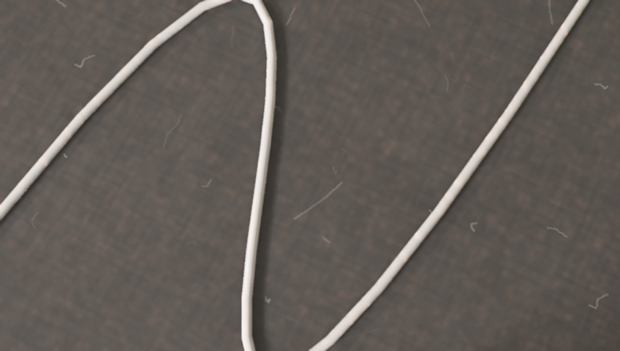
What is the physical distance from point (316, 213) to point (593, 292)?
0.409ft

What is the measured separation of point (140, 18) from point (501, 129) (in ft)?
0.58

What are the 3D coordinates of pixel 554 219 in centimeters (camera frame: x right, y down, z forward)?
(10.9, 2.0, 45.3)

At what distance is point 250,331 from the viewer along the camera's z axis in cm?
42.9

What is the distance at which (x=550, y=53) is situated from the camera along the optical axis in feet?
1.56

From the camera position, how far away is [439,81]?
1.560ft

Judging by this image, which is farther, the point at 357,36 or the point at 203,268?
the point at 357,36

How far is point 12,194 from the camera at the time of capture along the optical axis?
1.470ft

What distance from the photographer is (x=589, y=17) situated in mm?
489

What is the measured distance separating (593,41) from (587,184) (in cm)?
7.3

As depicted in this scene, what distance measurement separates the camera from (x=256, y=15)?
48.6 cm

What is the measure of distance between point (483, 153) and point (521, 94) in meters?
0.04

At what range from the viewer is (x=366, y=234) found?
449 millimetres

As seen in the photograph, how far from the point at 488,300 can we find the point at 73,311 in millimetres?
178

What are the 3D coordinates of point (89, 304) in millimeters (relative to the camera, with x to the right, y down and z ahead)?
(-94, 55, 436)

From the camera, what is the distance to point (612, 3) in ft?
1.61

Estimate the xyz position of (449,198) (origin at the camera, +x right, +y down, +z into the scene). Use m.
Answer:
(0.062, 0.010, 0.451)

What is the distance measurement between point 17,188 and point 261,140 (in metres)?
0.11

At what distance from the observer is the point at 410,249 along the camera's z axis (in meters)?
0.44
